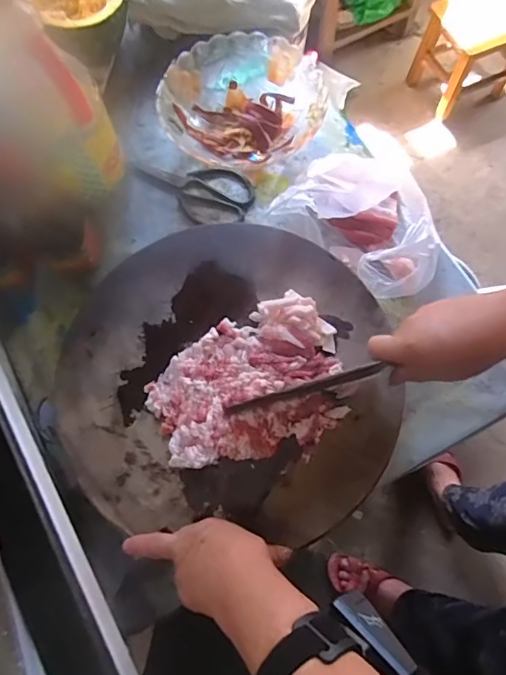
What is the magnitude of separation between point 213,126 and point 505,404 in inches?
21.07

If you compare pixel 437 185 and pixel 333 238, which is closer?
pixel 333 238

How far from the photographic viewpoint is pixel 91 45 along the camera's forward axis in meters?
0.676

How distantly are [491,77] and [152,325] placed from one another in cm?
159.9

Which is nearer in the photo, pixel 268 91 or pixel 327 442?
pixel 327 442

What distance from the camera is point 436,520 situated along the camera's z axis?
3.847 ft

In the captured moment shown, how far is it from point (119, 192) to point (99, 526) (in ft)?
1.421

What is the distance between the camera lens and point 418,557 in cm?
114.8

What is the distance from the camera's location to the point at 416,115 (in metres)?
1.661

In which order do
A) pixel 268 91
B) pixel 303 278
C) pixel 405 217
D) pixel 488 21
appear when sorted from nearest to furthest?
pixel 303 278 → pixel 405 217 → pixel 268 91 → pixel 488 21

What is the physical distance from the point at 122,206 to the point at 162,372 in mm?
265

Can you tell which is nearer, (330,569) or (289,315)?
(289,315)

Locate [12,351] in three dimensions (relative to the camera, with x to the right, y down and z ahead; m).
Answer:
(-0.304, 0.018, 0.621)

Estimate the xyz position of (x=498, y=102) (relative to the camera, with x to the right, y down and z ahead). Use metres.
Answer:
(0.809, -0.774, 1.622)

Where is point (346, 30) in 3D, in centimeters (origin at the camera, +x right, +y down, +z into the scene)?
(29.1, -96.2, 154.2)

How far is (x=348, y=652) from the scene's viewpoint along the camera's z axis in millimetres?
309

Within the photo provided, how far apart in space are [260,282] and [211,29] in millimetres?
460

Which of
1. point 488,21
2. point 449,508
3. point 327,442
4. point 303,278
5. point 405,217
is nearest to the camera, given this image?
point 327,442

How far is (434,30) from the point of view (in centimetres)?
145.9

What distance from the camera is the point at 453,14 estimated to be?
149.2cm

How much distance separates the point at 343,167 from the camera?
61.7cm

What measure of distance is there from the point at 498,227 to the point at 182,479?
1319 millimetres

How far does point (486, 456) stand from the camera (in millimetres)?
1237
